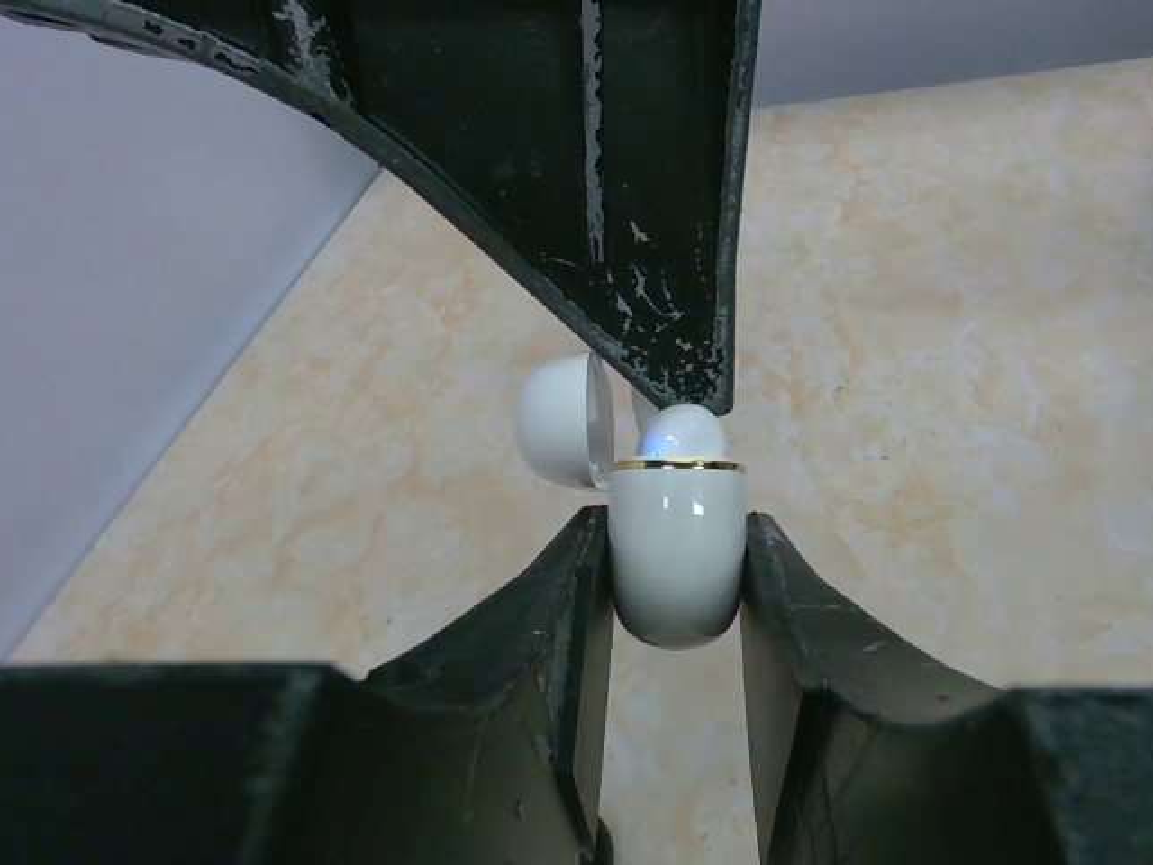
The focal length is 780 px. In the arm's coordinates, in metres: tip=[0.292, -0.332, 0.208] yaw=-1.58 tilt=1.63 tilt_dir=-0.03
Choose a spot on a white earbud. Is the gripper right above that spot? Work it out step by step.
White earbud: at (674, 487)
Spot straight below the gripper: (673, 533)
Gap right in the image: about 0.009 m
Gap up in the image: about -0.015 m (measured in the arm's xy plane; from this camera angle, the point appears above the landing spot)
Image right, in the arm's axes = (cos(yaw), sin(yaw)) = (cos(-1.58), sin(-1.58)) = (-0.009, -1.000)
Image up, in the arm's axes = (-sin(yaw), cos(yaw)) = (1.000, -0.009)
Move = gap right * image right + gap up * image up = 0.009 * (-0.009, -1.000) + (-0.015) * (1.000, -0.009) = (-0.015, -0.009) m
Target = tip + move = (0.292, -0.332) + (-0.015, -0.009) = (0.277, -0.341) m
Distance to move = sqrt((-0.015)^2 + (-0.009)^2) = 0.017 m
Lined up (within 0.02 m)? 0.017 < 0.02, so yes
